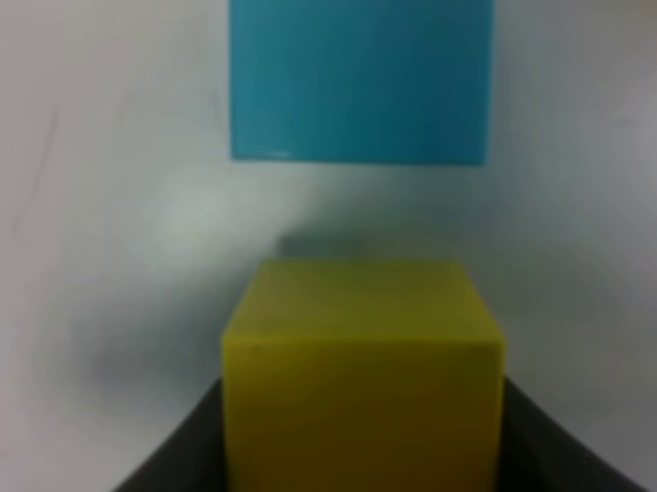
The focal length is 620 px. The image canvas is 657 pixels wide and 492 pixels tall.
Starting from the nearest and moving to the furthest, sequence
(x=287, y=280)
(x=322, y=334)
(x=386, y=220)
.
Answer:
(x=322, y=334) < (x=287, y=280) < (x=386, y=220)

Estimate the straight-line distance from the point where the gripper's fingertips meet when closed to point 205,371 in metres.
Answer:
0.040

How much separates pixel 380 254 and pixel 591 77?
59 mm

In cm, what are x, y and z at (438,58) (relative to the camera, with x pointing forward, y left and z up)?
(9.2, -1.6, 2.8)

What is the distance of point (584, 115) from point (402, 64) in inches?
2.45

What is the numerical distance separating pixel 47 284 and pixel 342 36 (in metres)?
0.094

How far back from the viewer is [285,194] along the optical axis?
0.140 m

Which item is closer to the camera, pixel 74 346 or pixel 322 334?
pixel 322 334

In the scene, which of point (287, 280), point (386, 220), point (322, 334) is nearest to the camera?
point (322, 334)

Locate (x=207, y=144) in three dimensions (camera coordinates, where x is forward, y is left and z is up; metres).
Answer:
(0.139, 0.027, 0.023)

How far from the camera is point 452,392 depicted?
0.096 meters

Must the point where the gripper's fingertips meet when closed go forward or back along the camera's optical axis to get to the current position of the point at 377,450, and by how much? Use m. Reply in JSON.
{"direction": "back", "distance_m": 0.022}

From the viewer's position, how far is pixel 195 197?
140mm

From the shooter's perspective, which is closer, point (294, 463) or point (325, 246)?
point (294, 463)

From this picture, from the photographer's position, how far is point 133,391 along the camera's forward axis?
11.0cm

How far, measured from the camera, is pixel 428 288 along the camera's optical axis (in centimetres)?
11.4

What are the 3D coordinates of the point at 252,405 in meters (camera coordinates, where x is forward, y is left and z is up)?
(0.098, 0.012, -0.025)

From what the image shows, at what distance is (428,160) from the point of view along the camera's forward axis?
93 mm

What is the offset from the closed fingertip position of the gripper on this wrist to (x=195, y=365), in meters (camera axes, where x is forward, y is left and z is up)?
(0.025, 0.034, 0.002)

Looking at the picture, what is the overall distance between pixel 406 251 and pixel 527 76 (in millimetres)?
46

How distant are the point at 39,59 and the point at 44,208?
3.3cm

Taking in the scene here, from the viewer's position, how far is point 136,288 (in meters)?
0.144

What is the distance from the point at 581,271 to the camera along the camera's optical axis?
140 millimetres

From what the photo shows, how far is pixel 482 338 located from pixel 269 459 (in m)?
0.039

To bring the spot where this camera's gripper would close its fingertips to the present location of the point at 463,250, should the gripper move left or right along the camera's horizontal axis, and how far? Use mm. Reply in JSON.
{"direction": "right", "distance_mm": 27}

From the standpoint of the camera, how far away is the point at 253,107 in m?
0.093
